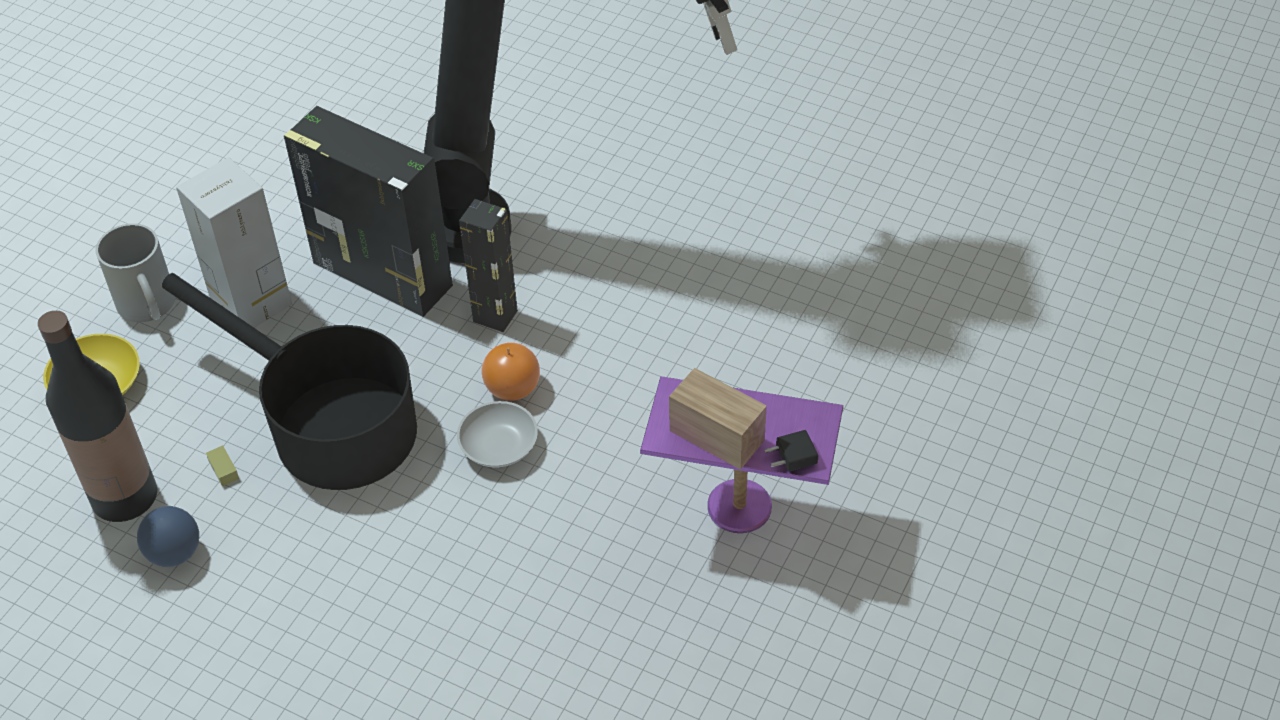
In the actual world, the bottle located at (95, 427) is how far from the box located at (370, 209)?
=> 0.42 m
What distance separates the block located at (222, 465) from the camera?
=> 2.05 m
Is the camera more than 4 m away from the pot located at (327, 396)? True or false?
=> false
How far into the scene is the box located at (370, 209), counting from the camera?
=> 2.11 m
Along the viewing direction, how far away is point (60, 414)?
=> 1.88 m
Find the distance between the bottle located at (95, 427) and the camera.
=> 1.90 m
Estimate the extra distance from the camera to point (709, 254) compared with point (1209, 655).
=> 0.38 m
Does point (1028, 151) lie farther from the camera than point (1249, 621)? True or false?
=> true
